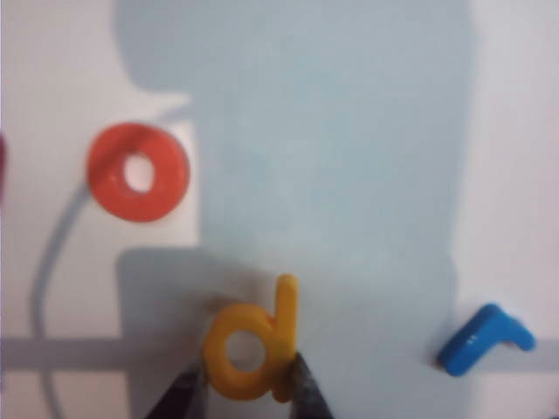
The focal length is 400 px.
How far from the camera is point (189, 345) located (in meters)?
0.117

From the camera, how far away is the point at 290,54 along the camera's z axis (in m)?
0.097

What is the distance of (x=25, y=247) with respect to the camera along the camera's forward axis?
0.361ft

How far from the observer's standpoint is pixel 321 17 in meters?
0.095

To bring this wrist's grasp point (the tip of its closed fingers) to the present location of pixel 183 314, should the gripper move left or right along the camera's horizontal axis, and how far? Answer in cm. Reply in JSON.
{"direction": "left", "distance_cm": 2.0}

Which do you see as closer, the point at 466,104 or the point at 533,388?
the point at 466,104

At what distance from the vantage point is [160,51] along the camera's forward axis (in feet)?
0.319

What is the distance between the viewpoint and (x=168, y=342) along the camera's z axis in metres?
0.117

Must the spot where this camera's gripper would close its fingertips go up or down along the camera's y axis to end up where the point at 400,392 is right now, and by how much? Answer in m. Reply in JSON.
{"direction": "down", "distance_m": 0.019}

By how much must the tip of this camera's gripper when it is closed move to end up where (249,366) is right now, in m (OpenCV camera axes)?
(-0.001, 0.009, 0.021)

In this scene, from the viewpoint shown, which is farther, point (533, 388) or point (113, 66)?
point (533, 388)

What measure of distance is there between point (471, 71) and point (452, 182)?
2.8 centimetres

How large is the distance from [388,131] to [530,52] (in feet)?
0.126

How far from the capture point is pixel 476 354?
0.112 metres

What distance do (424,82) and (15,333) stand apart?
13.4 cm

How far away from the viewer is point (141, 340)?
117 millimetres

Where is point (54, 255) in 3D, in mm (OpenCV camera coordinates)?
(-64, 13, 111)

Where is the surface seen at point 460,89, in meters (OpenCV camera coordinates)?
(0.044, -0.030, 0.100)

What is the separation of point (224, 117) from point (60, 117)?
0.135 feet

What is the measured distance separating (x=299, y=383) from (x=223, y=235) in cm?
4.4

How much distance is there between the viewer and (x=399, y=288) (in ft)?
0.372

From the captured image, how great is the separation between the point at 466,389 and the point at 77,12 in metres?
0.149

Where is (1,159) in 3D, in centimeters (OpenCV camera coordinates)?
(-7.2, -1.2, 10.1)

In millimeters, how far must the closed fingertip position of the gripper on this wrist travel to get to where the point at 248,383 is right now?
8
